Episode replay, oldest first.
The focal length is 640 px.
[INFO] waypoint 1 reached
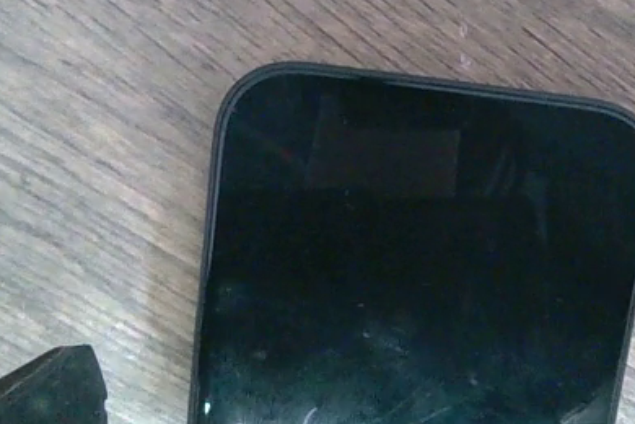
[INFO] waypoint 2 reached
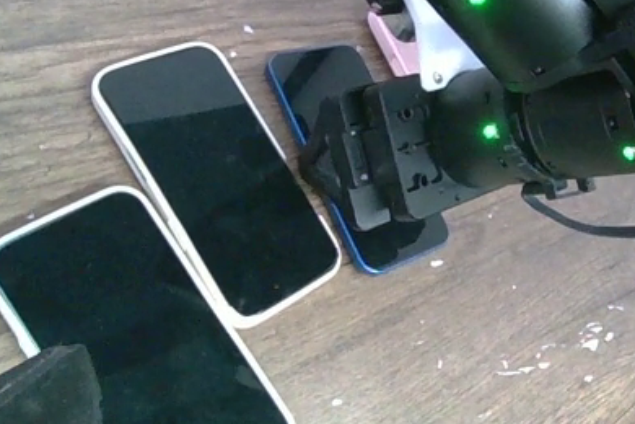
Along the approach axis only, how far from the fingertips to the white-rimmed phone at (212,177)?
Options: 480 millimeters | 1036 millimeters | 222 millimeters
222 millimeters
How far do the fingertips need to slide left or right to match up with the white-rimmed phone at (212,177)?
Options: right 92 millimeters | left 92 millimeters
left 92 millimeters
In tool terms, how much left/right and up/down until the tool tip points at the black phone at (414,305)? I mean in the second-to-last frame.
right 4 millimeters; up 4 millimeters
